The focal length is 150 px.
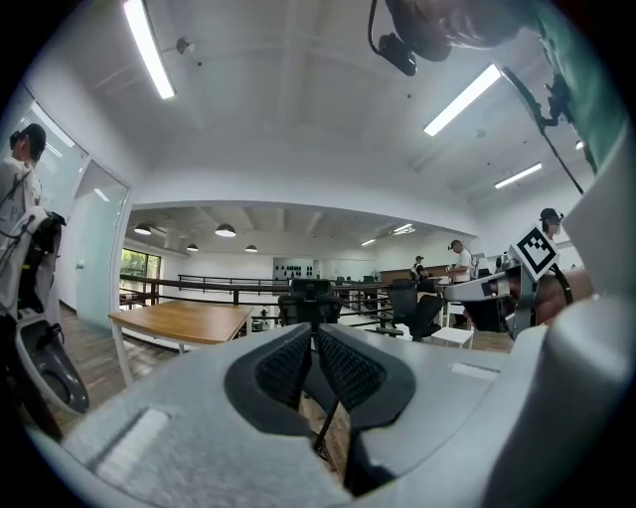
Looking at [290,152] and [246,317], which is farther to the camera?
[290,152]

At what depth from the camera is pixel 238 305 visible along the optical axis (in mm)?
1708

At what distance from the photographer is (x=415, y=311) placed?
144.6 centimetres

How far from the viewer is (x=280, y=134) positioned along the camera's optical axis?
2.204 meters

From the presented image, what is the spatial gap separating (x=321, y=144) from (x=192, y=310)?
3074mm

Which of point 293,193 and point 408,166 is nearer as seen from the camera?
point 293,193

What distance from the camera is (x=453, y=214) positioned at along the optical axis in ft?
9.966

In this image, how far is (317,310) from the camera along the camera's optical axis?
46.11 inches

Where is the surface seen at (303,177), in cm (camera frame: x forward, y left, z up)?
(217.1, 21.6, 116.8)

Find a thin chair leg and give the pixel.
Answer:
(324, 428)

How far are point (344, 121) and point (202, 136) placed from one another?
8.393 feet

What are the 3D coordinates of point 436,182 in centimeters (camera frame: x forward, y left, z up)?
(304.1, -307.1, 181.1)

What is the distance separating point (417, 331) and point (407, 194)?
2599mm

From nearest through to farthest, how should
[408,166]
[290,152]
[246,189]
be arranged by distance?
[246,189] < [290,152] < [408,166]

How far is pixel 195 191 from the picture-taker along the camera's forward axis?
5.701 feet

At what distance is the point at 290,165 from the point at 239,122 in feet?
4.399

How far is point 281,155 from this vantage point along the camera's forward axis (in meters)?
2.152

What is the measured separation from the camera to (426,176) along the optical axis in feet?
9.700
